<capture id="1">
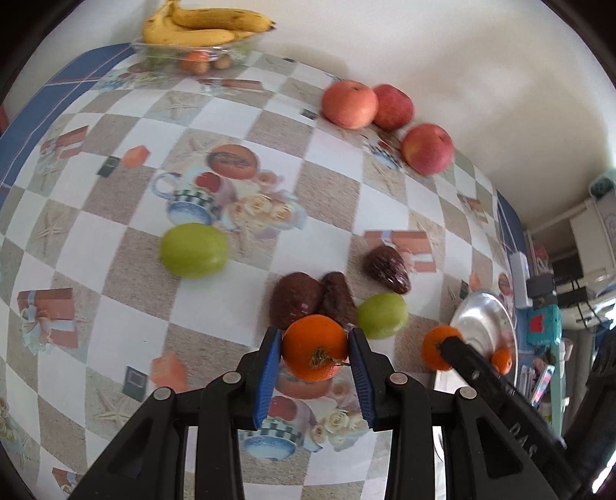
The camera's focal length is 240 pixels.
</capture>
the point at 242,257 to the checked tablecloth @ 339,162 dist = 0.151 m
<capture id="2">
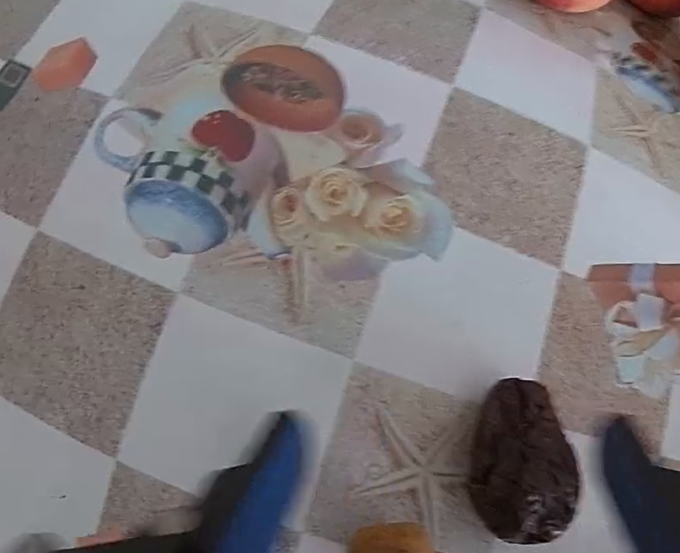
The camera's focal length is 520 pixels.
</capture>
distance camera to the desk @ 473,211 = 0.198 m
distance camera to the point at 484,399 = 0.168 m
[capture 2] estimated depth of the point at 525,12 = 0.239 m
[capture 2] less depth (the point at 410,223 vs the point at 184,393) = the point at 184,393
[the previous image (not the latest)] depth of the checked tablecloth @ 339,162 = 0.243 m
